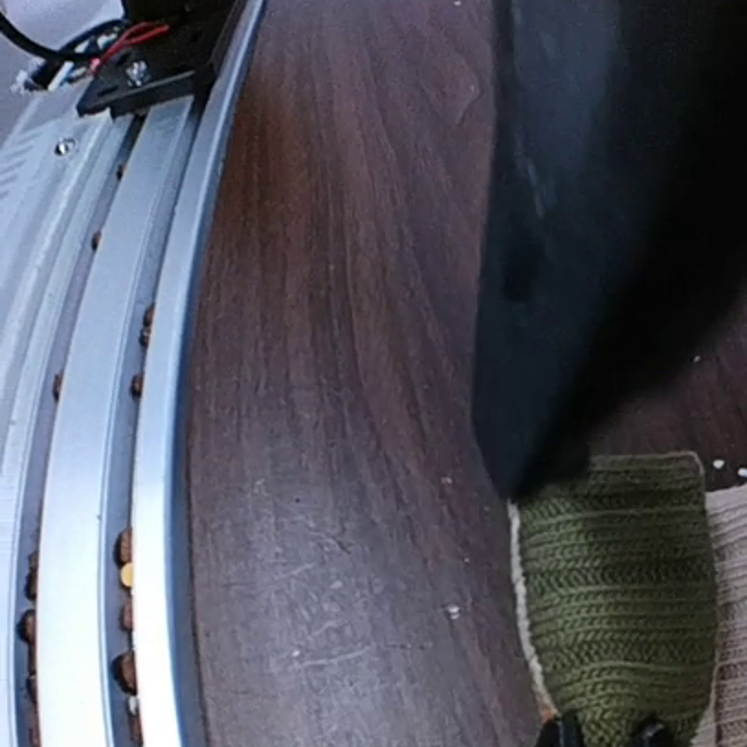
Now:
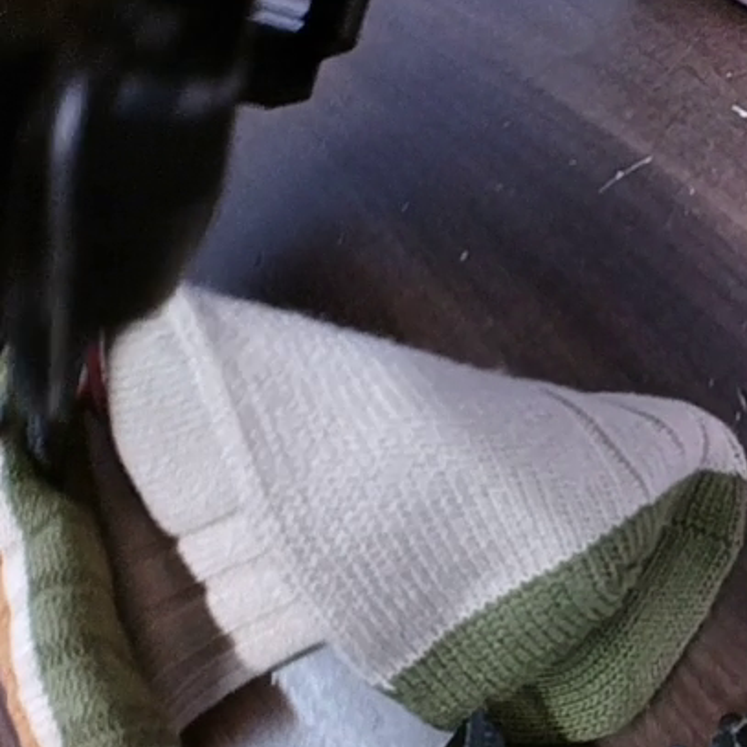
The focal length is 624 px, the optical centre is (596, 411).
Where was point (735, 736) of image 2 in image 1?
on the gripper
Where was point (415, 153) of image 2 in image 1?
out of view
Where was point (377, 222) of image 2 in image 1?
out of view
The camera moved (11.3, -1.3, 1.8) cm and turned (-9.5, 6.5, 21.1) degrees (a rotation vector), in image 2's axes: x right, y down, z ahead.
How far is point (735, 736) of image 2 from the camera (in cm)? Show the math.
Same point in image 1: it moves with the camera, so can't triangulate
Depth ≈ 8.1 cm
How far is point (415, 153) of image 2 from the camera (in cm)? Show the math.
Same point in image 1: out of view, so can't triangulate
Depth ≈ 14.9 cm
